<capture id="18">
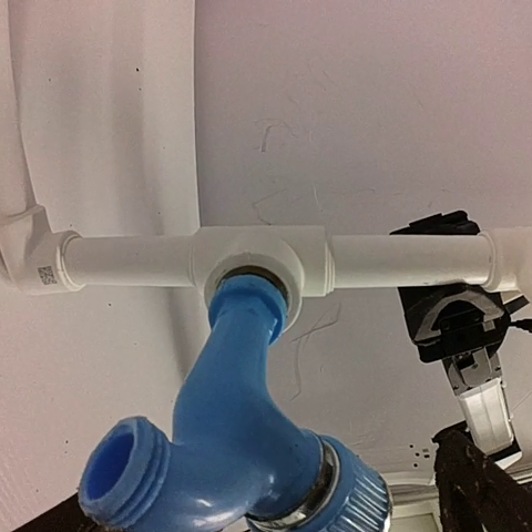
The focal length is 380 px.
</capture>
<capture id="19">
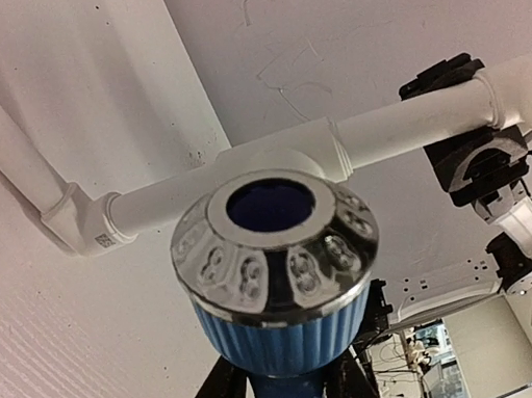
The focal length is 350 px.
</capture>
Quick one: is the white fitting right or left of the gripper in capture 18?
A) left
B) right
B)
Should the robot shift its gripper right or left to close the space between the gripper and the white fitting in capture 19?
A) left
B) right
B)
